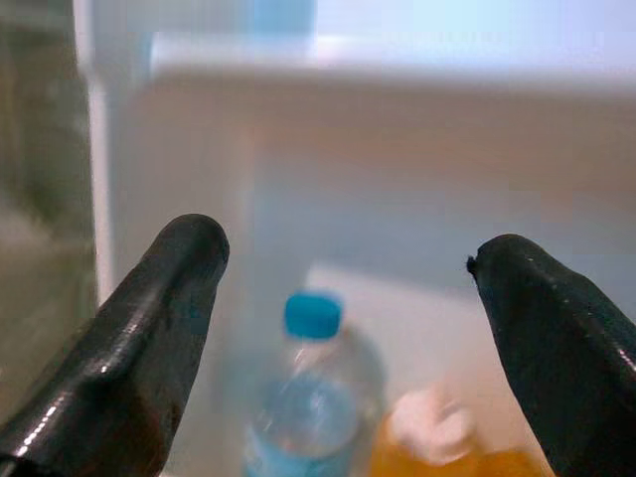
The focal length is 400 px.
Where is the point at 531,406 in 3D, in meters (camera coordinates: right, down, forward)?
(0.041, 0.033, 0.077)

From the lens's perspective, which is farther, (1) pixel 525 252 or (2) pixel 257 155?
(2) pixel 257 155

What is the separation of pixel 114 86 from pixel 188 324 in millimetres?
126

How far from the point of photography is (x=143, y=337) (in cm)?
6.0

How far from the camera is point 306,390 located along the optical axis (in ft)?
0.619

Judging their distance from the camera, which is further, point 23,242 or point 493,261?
point 23,242

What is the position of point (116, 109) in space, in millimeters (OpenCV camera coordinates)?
(-82, -51, 160)

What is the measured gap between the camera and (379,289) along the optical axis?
8.00 inches

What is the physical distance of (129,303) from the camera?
2.50 inches

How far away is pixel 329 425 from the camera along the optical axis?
0.189 metres

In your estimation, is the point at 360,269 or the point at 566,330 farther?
the point at 360,269

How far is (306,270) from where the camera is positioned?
0.725ft

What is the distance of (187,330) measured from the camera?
0.243 feet

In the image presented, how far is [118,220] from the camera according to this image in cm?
17.3

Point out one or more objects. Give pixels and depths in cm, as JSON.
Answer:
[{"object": "blue-capped bottle", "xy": [313, 402], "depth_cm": 18.8}]

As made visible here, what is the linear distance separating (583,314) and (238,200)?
0.185m
